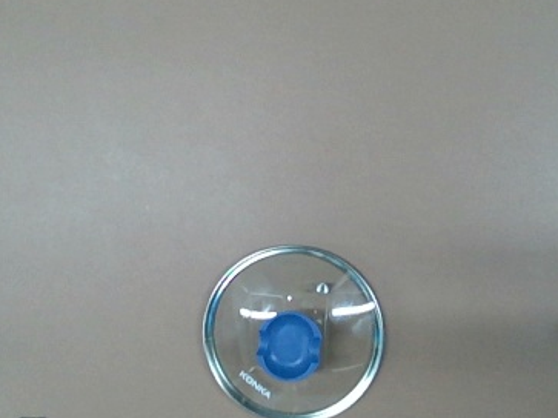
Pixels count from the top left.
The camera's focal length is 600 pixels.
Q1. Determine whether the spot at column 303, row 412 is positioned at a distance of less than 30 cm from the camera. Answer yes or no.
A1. No

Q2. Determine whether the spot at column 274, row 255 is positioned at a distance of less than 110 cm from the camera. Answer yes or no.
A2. Yes

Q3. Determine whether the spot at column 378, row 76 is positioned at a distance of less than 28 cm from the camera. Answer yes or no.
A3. No

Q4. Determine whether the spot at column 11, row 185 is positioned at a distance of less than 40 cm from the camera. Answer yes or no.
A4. No

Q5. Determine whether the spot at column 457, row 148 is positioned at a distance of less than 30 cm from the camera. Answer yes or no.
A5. No

